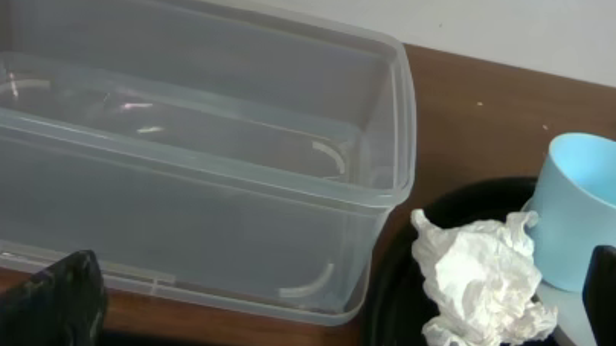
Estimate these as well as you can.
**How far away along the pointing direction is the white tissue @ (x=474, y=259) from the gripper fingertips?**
13.9cm or so.

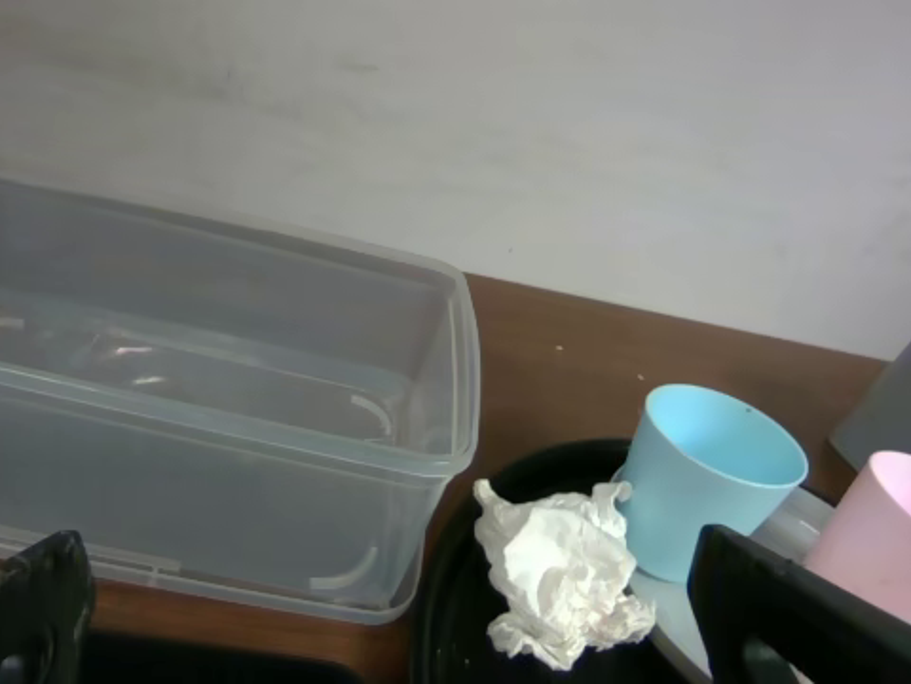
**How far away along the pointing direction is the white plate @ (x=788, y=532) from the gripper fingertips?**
22.0cm or so.

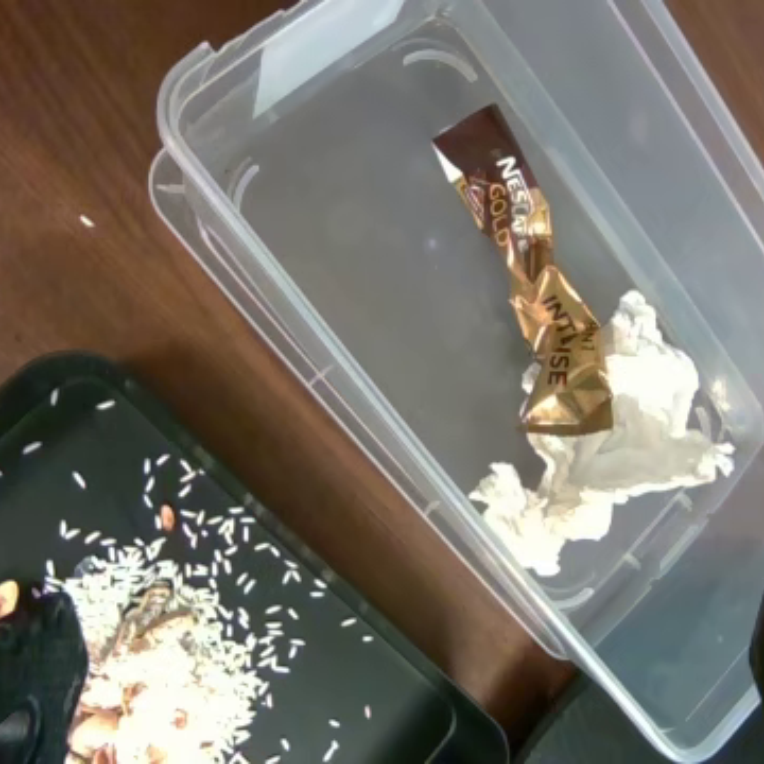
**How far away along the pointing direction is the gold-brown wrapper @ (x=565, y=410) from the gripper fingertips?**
20.8cm or so.

